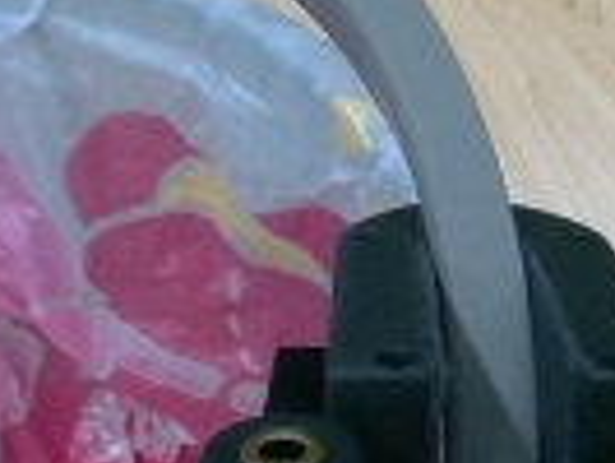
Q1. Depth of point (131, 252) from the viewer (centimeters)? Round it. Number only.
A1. 21

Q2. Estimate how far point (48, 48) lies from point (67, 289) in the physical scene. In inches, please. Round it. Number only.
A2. 2

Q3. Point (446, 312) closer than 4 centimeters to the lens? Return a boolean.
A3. False

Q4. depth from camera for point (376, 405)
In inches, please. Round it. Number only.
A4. 3

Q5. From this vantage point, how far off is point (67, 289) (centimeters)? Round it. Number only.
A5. 22

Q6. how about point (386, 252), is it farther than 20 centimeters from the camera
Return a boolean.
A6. False

